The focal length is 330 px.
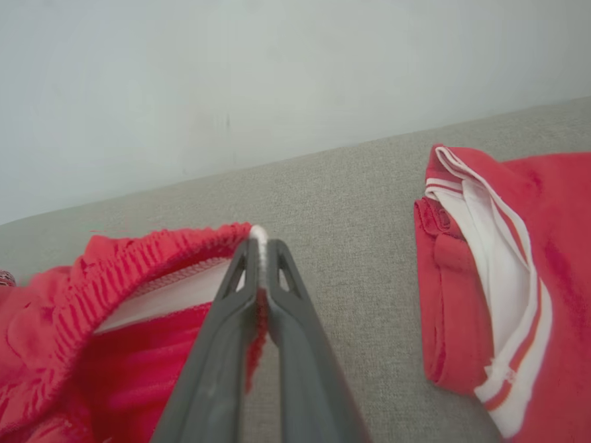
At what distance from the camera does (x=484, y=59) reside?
0.42 metres

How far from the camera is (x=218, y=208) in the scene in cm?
30.3

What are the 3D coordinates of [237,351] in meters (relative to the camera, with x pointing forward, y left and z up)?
(0.066, 0.012, -0.026)

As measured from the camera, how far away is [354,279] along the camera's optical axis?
7.82 inches

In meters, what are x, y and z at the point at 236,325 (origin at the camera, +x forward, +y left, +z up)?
(0.070, 0.013, -0.022)

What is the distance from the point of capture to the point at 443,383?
0.458 ft

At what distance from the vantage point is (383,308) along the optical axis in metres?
0.18

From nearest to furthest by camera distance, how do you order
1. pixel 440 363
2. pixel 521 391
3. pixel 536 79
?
pixel 521 391 < pixel 440 363 < pixel 536 79

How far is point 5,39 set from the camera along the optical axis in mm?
439

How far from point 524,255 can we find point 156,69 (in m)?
0.50

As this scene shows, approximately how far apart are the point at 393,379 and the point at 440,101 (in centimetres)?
41.6

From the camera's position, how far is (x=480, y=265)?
0.526ft

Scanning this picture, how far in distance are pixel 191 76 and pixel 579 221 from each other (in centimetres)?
46.8

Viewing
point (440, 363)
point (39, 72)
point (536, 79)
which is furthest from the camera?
point (39, 72)

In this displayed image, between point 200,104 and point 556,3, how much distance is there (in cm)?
46.8

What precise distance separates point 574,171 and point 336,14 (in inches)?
12.99

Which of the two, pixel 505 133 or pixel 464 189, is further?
pixel 505 133

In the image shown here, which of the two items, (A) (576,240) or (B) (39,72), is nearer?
(A) (576,240)

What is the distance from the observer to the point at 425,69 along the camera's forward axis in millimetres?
433

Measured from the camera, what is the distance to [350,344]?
0.560ft

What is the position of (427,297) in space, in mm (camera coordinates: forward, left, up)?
(173, -68, -39)

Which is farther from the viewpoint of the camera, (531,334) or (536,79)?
(536,79)

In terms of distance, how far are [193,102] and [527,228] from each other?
461 millimetres
